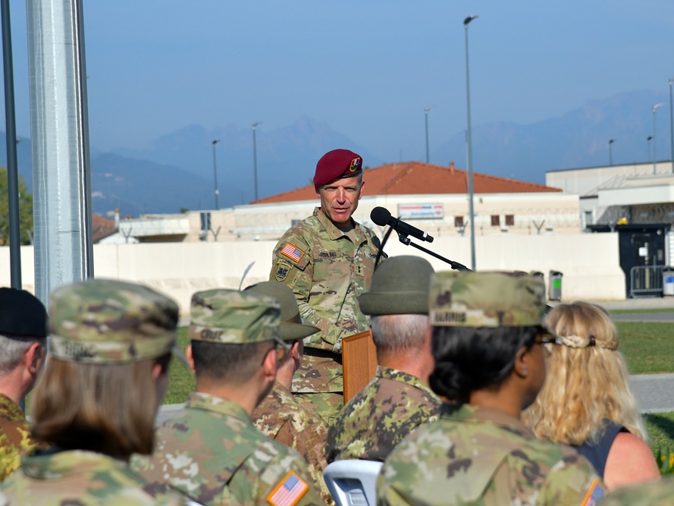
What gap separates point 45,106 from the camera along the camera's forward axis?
9.92 meters

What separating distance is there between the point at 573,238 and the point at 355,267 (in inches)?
2174

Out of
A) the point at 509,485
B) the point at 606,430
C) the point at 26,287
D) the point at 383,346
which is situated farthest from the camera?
the point at 26,287

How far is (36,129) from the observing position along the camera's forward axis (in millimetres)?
10010

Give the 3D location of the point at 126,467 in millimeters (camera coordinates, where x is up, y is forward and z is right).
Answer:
(-431, 3770, -421)

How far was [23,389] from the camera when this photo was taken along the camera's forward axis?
22.6ft

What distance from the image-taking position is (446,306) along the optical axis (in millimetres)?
4708

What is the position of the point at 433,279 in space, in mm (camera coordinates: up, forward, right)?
(-69, 4907, 251)

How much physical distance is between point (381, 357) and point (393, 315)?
17 centimetres

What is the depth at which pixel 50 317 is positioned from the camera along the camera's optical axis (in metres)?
3.95

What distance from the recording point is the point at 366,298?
7489 mm

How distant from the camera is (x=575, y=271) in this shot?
214 ft

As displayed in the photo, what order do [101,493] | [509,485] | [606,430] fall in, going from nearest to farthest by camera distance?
[101,493], [509,485], [606,430]

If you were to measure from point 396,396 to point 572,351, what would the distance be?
0.93 meters

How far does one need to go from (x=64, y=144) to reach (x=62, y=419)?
641cm

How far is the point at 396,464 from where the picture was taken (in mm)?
4727

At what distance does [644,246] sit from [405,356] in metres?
60.1

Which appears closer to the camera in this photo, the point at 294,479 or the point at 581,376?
the point at 294,479

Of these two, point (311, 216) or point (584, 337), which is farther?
point (311, 216)

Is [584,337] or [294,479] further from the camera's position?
[584,337]

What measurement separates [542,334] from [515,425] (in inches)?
12.3

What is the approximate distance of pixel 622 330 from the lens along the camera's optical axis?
39.2 m

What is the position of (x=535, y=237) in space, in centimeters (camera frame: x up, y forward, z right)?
(56, 6602, 698)
